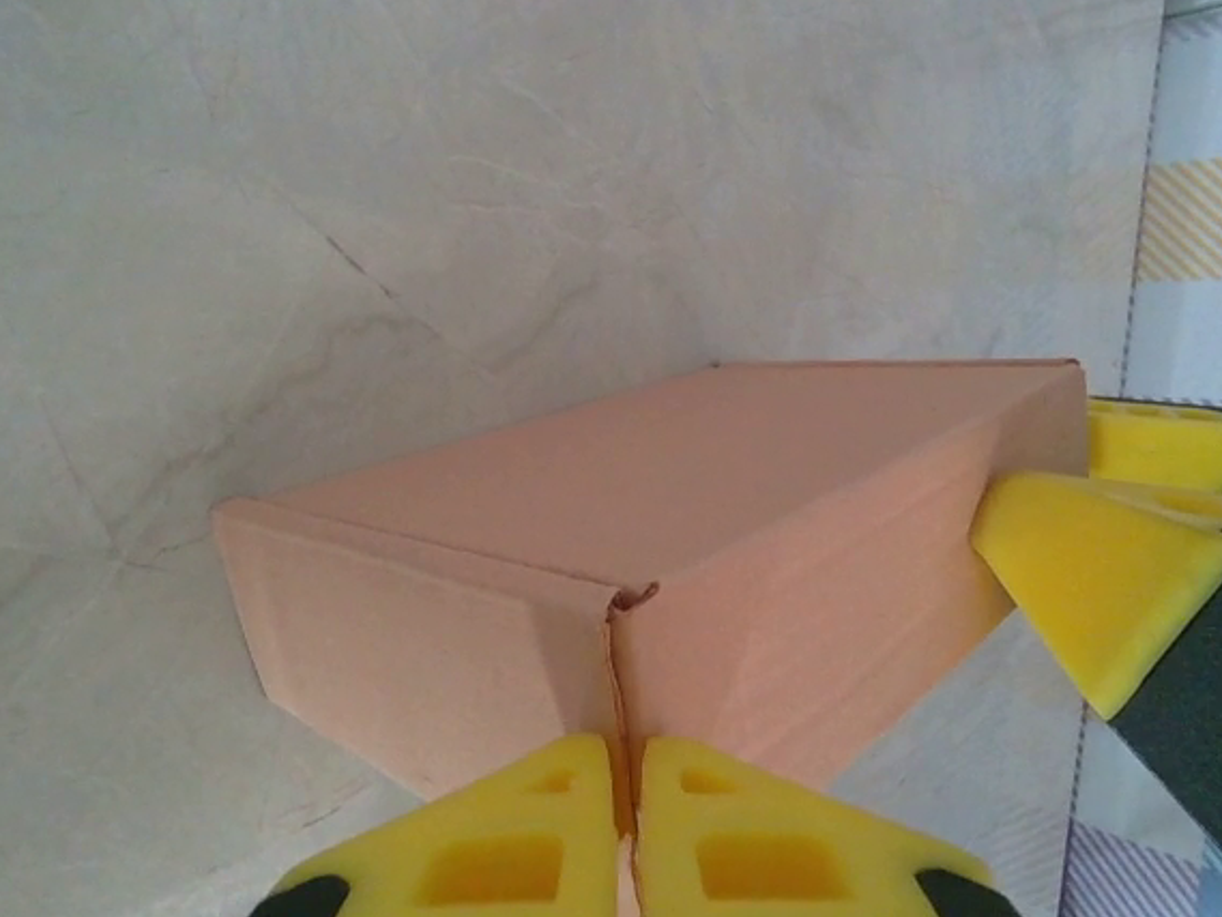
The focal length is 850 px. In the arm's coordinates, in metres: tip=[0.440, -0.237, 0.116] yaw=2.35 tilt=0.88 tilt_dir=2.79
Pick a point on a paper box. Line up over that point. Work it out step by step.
Paper box: at (720, 557)
Where the gripper would land: (452, 707)
Error right in the picture ≈ 0.015 m
Error up in the picture ≈ 0.023 m
Picture right, in the arm's axes = (cos(yaw), sin(yaw)) = (cos(2.35), sin(2.35)) = (-0.703, 0.711)
Picture up, in the arm's axes = (-sin(yaw), cos(yaw)) = (-0.711, -0.703)
Move = error right × picture right + error up × picture up = 0.015 × (-0.703, 0.711) + 0.023 × (-0.711, -0.703) = (-0.027, -0.006) m
New position = tip + move = (0.440, -0.237) + (-0.027, -0.006) = (0.413, -0.243) m
Distance to move = √((-0.027)² + (-0.006)²) = 0.028 m
Lined up before moving (within 0.02 m)? 0.028 ≥ 0.02, so no
